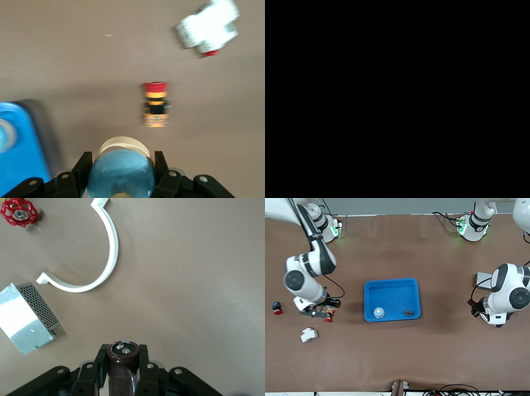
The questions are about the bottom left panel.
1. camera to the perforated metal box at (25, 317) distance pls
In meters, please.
0.31 meters
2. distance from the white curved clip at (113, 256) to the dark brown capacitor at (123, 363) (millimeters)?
181 millimeters
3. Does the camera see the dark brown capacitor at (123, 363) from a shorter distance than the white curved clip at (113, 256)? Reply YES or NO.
YES
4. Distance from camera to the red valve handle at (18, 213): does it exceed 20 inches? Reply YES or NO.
NO
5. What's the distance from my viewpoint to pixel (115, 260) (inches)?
11 inches
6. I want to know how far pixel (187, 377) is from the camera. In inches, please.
4 inches
